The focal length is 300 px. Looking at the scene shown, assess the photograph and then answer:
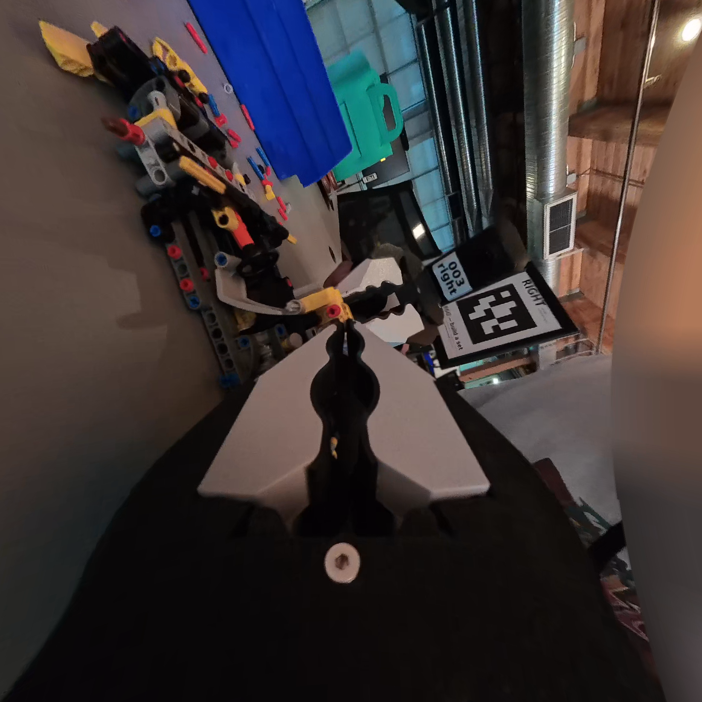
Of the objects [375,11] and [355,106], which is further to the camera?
[375,11]

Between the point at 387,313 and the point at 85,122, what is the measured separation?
177mm

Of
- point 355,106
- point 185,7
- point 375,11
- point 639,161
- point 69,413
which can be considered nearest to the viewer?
point 69,413

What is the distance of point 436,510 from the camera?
0.202ft

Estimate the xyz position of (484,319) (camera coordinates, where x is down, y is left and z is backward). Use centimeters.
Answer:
(-7.8, -34.4, -78.6)

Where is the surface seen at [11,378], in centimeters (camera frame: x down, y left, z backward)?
(0.7, 8.6, -7.6)

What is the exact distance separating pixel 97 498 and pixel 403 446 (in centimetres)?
8.7

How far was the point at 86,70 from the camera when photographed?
5.04 inches

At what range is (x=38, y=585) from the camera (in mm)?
68

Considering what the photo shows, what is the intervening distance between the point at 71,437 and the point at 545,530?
0.118 metres

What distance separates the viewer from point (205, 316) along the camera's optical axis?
5.99 inches

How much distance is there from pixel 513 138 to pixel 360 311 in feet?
18.540

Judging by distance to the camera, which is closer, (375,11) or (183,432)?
(183,432)

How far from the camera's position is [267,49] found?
1.024 feet

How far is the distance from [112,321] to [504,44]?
231.95 inches

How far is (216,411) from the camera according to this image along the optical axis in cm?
8.4

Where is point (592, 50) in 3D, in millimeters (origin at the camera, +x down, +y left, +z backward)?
(-3018, -2434, -3086)

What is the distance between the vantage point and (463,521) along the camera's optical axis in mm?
59

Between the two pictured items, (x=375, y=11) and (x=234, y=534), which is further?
(x=375, y=11)

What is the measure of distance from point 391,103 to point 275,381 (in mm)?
1343

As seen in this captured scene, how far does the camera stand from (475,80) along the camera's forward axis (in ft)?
14.726

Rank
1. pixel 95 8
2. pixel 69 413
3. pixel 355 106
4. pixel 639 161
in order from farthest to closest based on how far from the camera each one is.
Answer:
1. pixel 639 161
2. pixel 355 106
3. pixel 95 8
4. pixel 69 413

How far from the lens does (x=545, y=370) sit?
1.330ft
